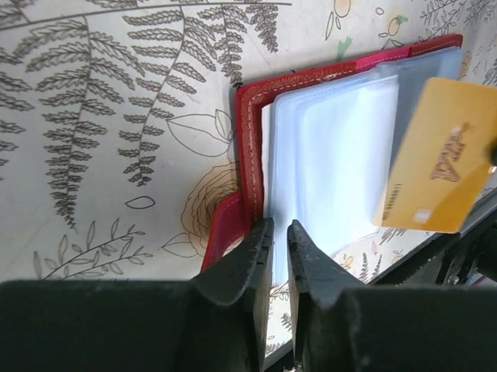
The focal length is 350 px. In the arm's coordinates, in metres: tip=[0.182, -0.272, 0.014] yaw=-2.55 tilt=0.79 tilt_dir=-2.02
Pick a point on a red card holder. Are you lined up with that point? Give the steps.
Red card holder: at (239, 210)
Going straight down, the gripper lands at: (277, 226)
Offset right in the picture ≈ -0.015 m
Offset up in the picture ≈ 0.013 m
Picture right, in the arm's axes = (cos(yaw), sin(yaw)) = (cos(-2.55), sin(-2.55)) = (-0.830, -0.558)
Picture up, in the arm's axes = (-sin(yaw), cos(yaw)) = (0.558, -0.830)
Move = offset right · picture right + offset up · picture up = -0.015 · (-0.830, -0.558) + 0.013 · (0.558, -0.830) = (0.020, -0.002) m
New position = tip + move = (0.182, -0.272) + (0.020, -0.002) = (0.202, -0.274) m
Length of the move = √(0.020² + (-0.002)²) = 0.02010 m
Lined up (within 0.02 m)? 0.02010 ≥ 0.02, so no
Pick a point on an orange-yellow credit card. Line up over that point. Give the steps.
Orange-yellow credit card: at (470, 113)
Going straight down, the gripper lands at: (277, 226)
Offset right in the picture ≈ 0.089 m
Offset up in the picture ≈ 0.040 m
Picture right, in the arm's axes = (cos(yaw), sin(yaw)) = (cos(-2.55), sin(-2.55)) = (-0.830, -0.558)
Picture up, in the arm's axes = (-sin(yaw), cos(yaw)) = (0.558, -0.830)
Move = offset right · picture right + offset up · picture up = 0.089 · (-0.830, -0.558) + 0.040 · (0.558, -0.830) = (-0.052, -0.083) m
New position = tip + move = (0.182, -0.272) + (-0.052, -0.083) = (0.130, -0.355) m
Length of the move = √((-0.052)² + (-0.083)²) = 0.098 m
Lined up before moving (within 0.02 m)? 0.098 ≥ 0.02, so no
